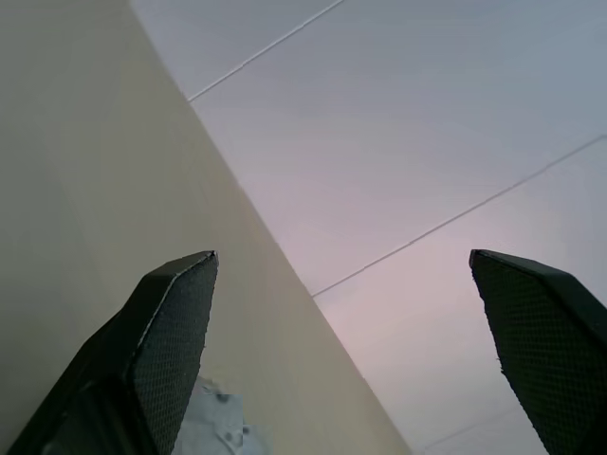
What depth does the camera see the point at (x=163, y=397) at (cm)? ~6.6 cm
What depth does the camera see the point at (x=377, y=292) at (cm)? ~72.8 cm
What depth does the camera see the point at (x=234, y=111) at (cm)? ~57.6 cm
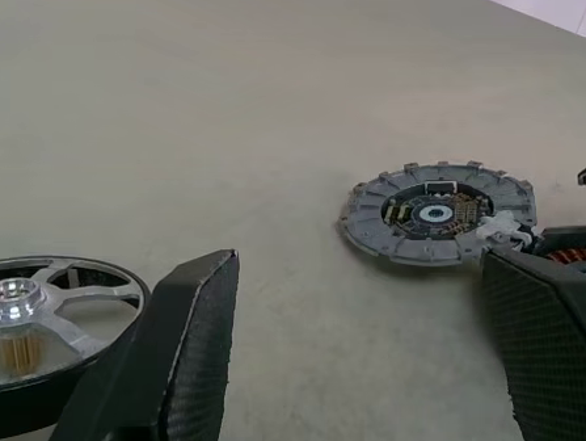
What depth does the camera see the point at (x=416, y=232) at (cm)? ~23.9 cm
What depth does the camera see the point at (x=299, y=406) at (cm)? ~18.0 cm
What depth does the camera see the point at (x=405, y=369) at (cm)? ~19.6 cm
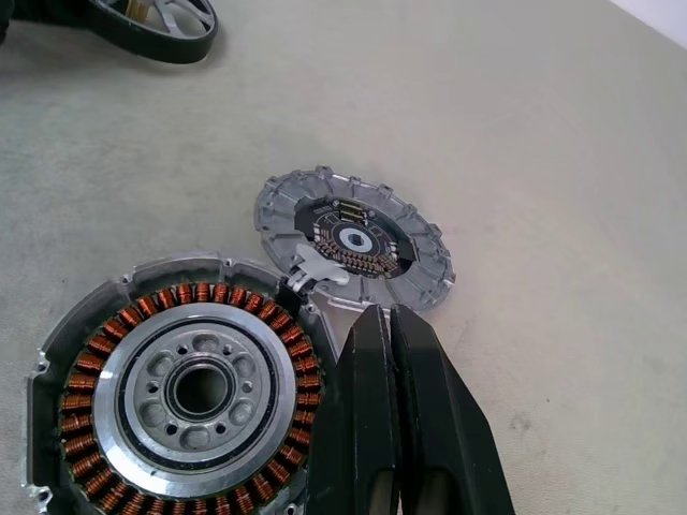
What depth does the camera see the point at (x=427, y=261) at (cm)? ~19.5 cm
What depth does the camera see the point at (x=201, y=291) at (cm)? ~14.8 cm
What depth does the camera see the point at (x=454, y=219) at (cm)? ~23.7 cm
